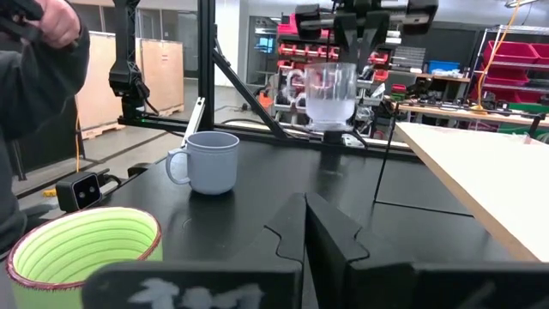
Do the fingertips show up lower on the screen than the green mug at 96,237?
No
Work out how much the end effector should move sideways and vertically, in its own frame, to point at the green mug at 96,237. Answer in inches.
Left by 6.1 inches / down by 3.3 inches
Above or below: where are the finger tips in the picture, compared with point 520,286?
Above
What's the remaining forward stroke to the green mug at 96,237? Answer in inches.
3.5 inches
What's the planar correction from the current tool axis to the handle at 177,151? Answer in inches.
Left by 6.7 inches / down by 3.8 inches
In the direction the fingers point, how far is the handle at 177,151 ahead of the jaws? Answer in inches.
13.1 inches
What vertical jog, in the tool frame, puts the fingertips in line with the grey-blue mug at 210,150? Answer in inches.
Down by 3.5 inches
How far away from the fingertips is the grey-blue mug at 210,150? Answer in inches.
13.5 inches
